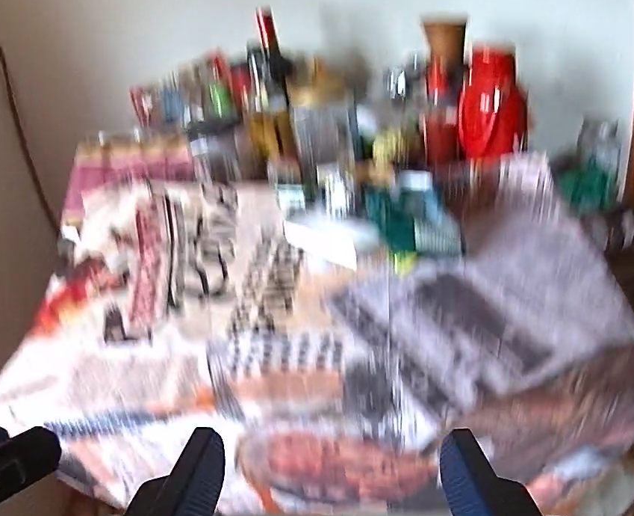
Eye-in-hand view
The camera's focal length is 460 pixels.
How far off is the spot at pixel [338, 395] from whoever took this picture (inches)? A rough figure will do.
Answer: That's 15 inches.
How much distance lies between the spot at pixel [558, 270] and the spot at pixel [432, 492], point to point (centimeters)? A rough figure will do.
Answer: Just about 28 centimeters.
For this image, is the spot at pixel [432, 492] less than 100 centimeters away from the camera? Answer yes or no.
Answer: yes
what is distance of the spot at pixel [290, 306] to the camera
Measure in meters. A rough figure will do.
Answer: Close to 0.50 meters.
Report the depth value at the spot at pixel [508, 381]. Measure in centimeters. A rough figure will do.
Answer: About 36 centimeters from the camera.
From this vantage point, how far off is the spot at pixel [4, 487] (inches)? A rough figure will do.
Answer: Its depth is about 5 inches.
